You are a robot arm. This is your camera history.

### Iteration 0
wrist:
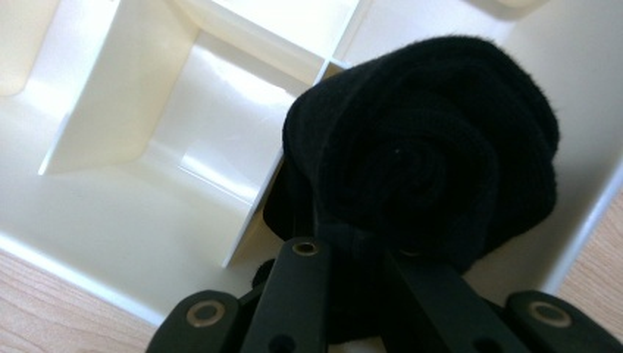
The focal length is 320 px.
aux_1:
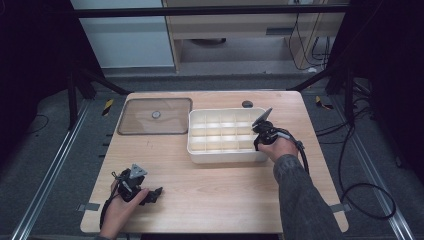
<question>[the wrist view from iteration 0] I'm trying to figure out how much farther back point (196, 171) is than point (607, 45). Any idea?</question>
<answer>60 mm.</answer>
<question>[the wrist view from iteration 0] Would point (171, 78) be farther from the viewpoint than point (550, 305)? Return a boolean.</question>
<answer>True</answer>

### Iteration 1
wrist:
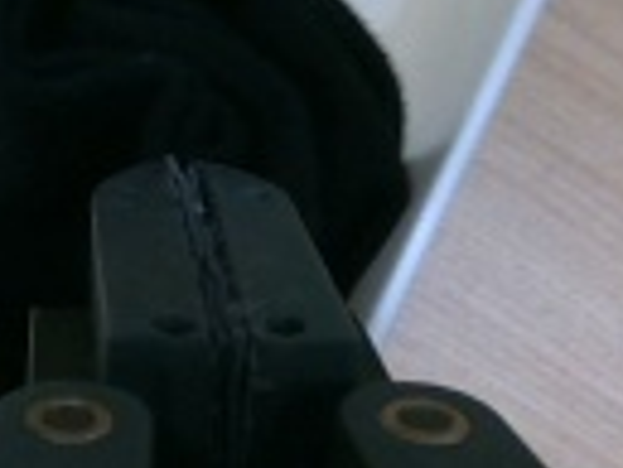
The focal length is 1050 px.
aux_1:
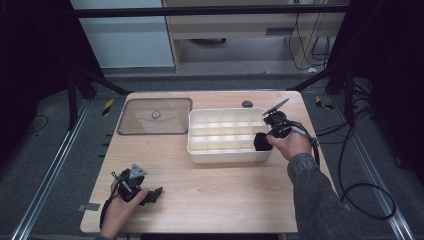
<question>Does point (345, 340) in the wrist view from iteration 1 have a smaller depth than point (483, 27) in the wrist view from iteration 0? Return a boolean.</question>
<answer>True</answer>
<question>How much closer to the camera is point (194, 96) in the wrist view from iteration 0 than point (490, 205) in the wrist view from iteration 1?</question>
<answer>75 mm.</answer>
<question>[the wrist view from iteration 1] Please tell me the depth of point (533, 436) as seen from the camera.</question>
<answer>209 mm.</answer>
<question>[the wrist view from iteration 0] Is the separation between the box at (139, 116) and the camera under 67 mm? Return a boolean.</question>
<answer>False</answer>
